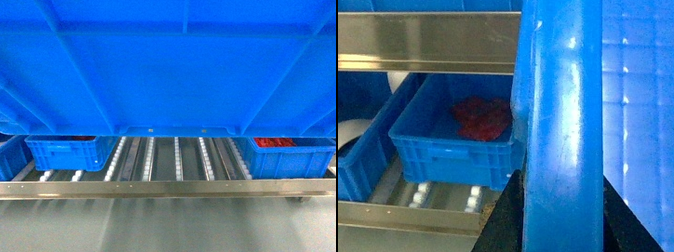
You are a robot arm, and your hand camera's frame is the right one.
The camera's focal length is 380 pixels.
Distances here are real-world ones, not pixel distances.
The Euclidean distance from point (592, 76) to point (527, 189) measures 1.1 inches.
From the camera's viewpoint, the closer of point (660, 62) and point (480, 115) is point (660, 62).
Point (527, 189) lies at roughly 3.0 inches from the camera.
